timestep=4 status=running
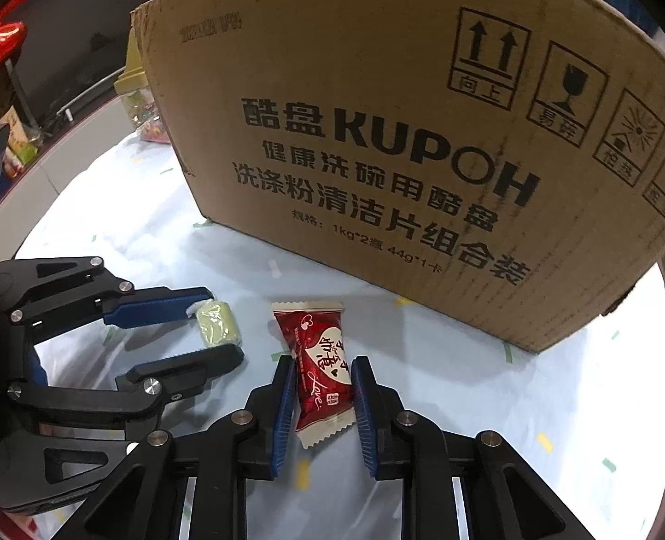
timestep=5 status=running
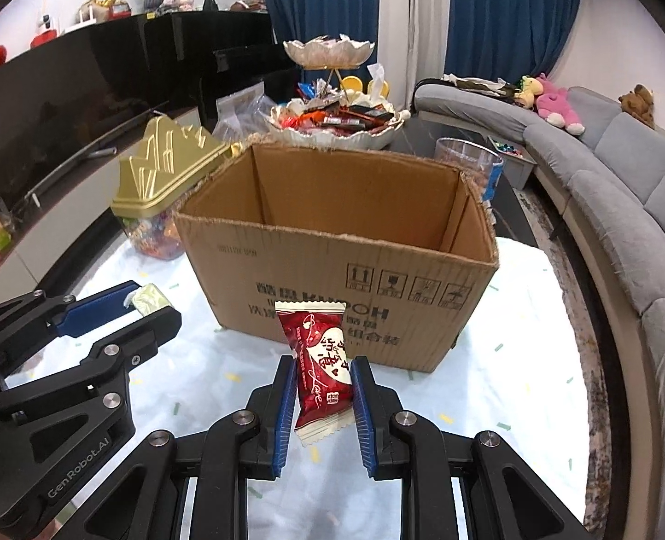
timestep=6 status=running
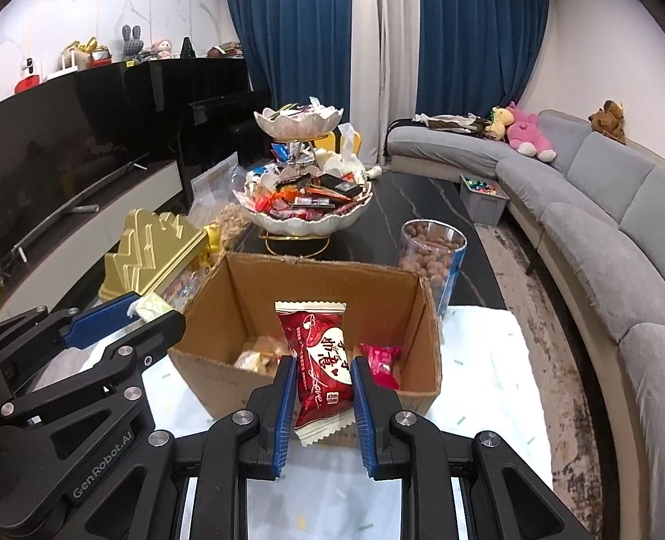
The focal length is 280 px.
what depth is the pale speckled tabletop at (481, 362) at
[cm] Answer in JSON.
{"value_cm": 36.6}
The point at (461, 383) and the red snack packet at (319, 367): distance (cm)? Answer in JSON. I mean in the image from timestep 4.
{"value_cm": 7.1}
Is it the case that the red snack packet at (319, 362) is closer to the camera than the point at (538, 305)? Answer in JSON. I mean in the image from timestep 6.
{"value": true}
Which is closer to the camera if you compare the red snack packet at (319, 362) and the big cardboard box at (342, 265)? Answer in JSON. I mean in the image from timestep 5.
{"value": "red snack packet"}
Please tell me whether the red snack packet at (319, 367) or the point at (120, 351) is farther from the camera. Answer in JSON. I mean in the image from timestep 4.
{"value": "point at (120, 351)"}
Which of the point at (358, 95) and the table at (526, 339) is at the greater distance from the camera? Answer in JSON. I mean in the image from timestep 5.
{"value": "point at (358, 95)"}
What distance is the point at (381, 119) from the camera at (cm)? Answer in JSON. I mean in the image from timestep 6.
{"value_cm": 226.4}
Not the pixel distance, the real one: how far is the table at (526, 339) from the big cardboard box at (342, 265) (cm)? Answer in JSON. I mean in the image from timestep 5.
{"value_cm": 26.4}
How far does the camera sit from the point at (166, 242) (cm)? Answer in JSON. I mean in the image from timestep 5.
{"value_cm": 36.6}
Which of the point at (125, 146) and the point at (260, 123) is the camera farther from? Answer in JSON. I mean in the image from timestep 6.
{"value": "point at (125, 146)"}
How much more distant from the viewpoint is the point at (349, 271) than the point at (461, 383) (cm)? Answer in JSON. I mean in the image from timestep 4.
{"value_cm": 3.1}
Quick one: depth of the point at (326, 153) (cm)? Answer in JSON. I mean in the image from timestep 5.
{"value_cm": 27.9}
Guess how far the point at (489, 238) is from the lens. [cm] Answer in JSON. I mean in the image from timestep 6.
{"value_cm": 145.1}
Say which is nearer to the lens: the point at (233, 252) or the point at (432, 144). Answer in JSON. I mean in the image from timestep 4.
{"value": "point at (432, 144)"}
